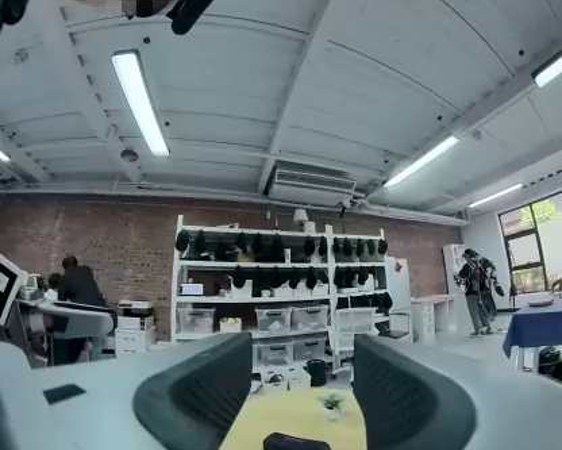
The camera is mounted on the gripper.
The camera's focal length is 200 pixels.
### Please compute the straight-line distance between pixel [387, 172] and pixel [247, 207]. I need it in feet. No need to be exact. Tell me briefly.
That's roughly 8 feet.

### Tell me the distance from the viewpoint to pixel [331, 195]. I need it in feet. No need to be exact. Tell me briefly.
I'd say 11 feet.

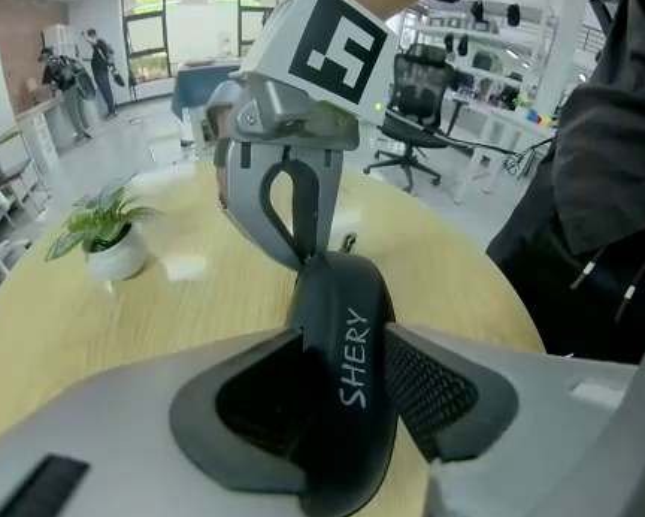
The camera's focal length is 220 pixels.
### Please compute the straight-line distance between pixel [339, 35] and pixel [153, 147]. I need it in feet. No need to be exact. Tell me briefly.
That's roughly 10 feet.

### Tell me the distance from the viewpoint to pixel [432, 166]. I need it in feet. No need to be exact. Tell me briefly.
I'd say 7 feet.

